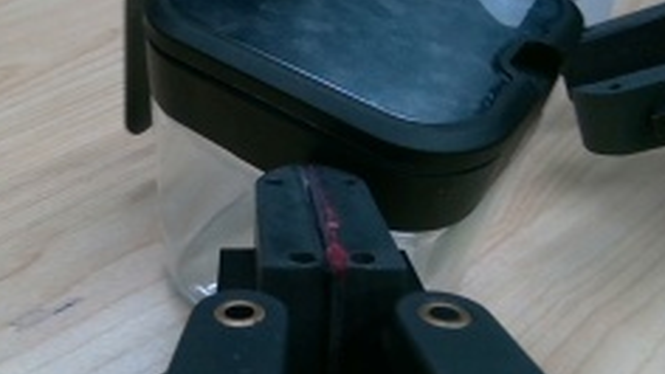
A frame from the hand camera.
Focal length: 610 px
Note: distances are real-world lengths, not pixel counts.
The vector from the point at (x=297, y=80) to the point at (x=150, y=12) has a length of 3cm.
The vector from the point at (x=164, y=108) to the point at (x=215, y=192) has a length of 2cm.
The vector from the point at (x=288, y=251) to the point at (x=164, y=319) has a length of 9cm.
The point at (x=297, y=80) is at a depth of 10cm.
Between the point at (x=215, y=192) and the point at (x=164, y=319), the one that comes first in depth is the point at (x=215, y=192).
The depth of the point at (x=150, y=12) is 11cm.
